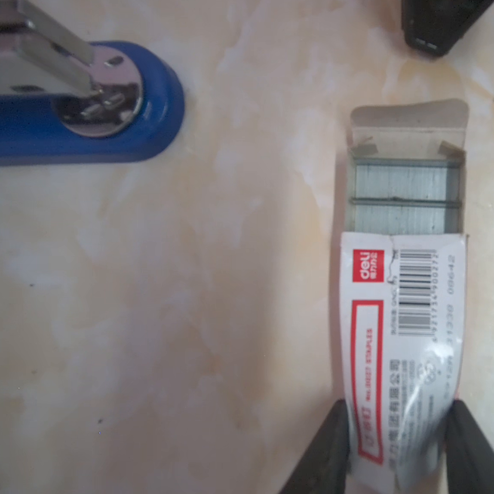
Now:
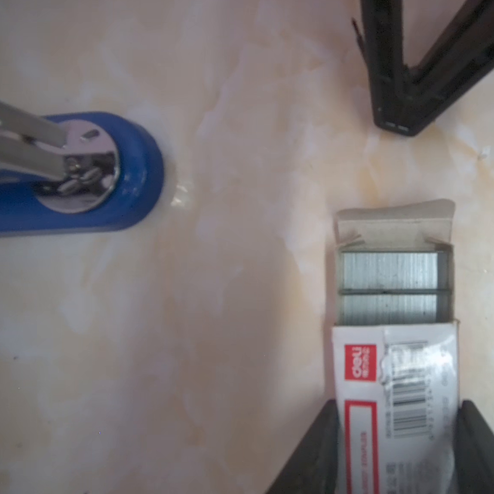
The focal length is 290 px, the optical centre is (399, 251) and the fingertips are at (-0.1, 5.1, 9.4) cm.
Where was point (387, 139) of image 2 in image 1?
[404, 78]
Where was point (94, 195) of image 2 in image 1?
[116, 124]
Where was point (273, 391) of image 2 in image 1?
[287, 322]
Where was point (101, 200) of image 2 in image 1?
[124, 126]
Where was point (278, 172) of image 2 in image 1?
[297, 108]
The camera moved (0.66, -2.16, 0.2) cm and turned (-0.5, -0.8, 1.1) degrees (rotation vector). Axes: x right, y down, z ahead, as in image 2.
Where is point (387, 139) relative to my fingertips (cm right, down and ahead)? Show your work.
Same point in image 1: (404, 78)
Lens distortion: small, but non-square pixels can throw off triangulation
Estimated depth ≈ 10.1 cm
Right of the camera ≈ -0.4 cm
Down from the camera ≈ -3.7 cm
From the fingertips = (right, down, depth) - fingertips = (-0.4, -3.7, 10.1) - (-0.1, 5.1, 9.4) = (-0.3, -8.8, 0.7) cm
Between the fingers? no
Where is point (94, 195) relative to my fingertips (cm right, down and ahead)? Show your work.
Same point in image 1: (116, 124)
Lens distortion: small
With the camera's turn undone = (116, 124) rotated by (0.5, 0.8, -1.1) degrees = (120, 128)
Disparity in y = 128 - 195 = -67 px
Pixels from centre = 128 - 251 = -123 px
Depth = (focal length × move down - pixels from centre × move ahead) / disparity = (290 × (-2.16) - (-123) × 0.2) / (-67) = (-626.4 - (-24.6)) / (-67) = -601.8 / (-67) = 9.0 cm
Right of the camera = (x - centre x) × depth / focal length = (94 - 399) × 9.0 / 290 = -9.5 cm
Down from the camera = (y - centre y) × depth / focal length = (195 - 251) × 9.0 / 290 = -1.7 cm
From the fingertips = (right, down, depth) - fingertips = (-9.5, -1.7, 9.0) - (-0.1, 5.1, 9.4) = (-9.4, -6.8, -0.4) cm
Between the fingers? no
